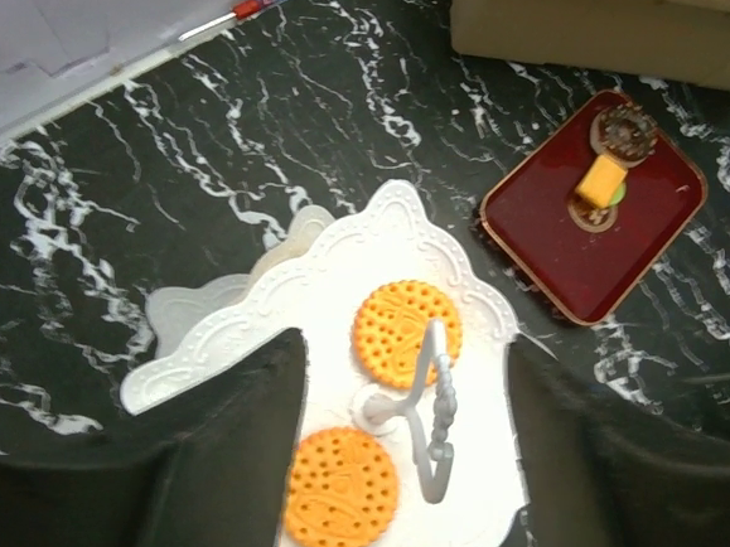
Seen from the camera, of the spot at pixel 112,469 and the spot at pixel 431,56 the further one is the spot at pixel 431,56.
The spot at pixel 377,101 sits 21.8 inches from the camera.
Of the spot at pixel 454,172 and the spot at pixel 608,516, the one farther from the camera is the spot at pixel 454,172.
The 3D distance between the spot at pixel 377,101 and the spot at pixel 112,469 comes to 21.1 inches.
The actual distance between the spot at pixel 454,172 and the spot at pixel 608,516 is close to 19.8 inches.
